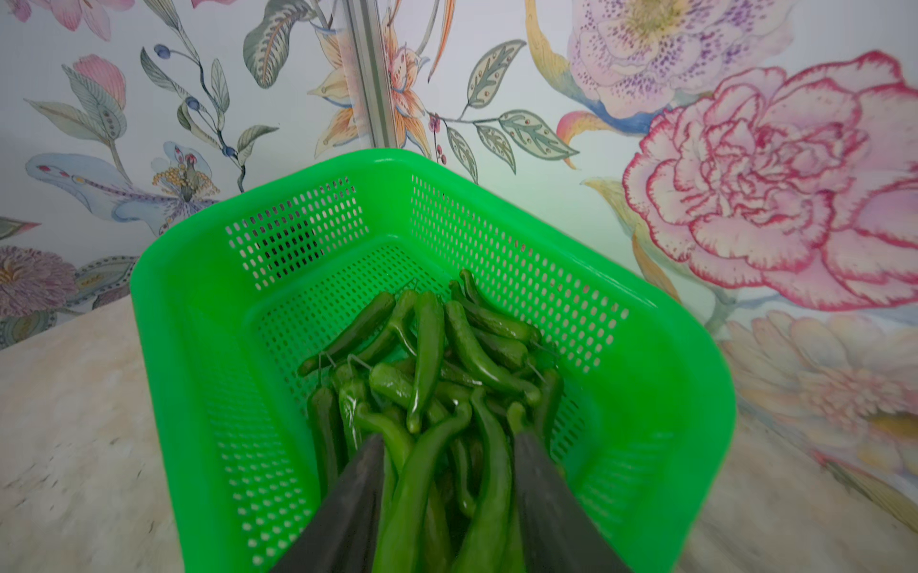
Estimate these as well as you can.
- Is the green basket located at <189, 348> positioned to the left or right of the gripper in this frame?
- Left
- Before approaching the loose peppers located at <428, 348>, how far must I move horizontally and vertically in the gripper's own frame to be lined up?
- 0.6 inches to the left, then 1.7 inches down
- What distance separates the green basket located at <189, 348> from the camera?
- 8.4 inches
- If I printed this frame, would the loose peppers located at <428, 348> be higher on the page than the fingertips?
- Yes
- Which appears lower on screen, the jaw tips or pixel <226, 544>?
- Pixel <226, 544>
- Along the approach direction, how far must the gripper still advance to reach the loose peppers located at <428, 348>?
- 4.0 inches
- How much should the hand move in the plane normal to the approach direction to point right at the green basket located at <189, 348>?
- 6.8 inches to the left, then 1.9 inches down
